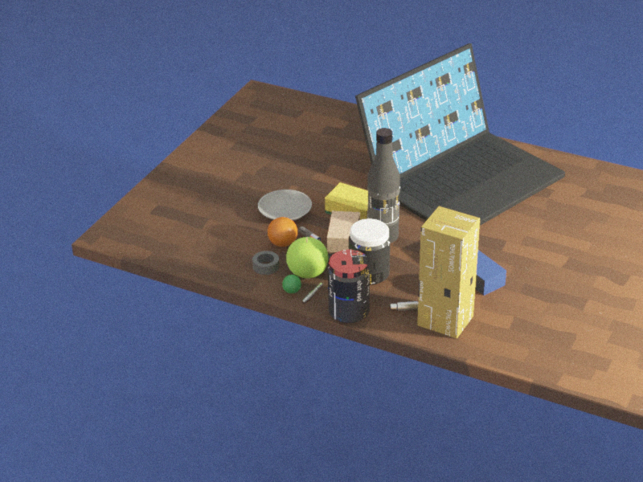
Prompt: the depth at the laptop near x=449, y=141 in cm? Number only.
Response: 266

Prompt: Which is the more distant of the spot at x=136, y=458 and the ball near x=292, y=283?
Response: spot at x=136, y=458

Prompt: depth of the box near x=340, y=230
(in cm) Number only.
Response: 241

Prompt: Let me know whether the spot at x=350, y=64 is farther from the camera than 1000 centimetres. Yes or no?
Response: no

